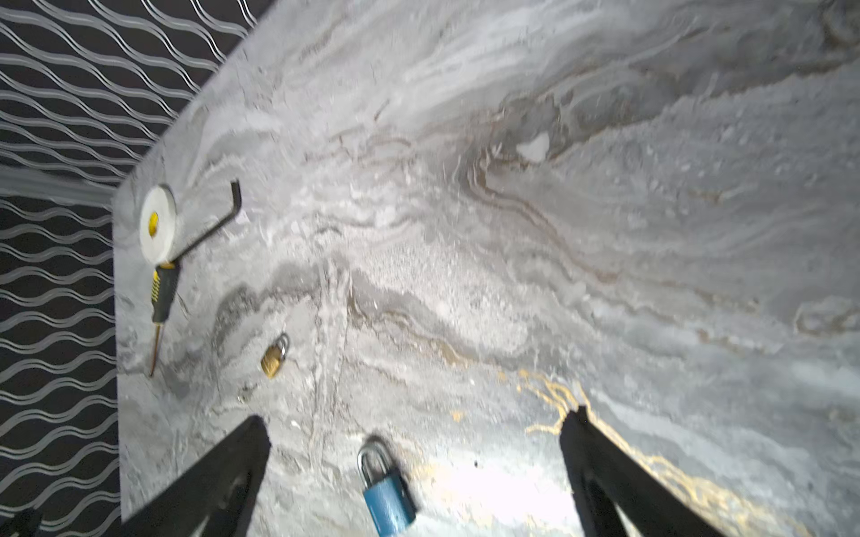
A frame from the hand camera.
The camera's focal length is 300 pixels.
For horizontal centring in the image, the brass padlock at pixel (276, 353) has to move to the right.
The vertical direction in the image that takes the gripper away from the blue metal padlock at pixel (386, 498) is up.
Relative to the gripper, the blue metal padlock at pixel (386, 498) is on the left.
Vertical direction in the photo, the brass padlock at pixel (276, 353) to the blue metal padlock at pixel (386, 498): down.
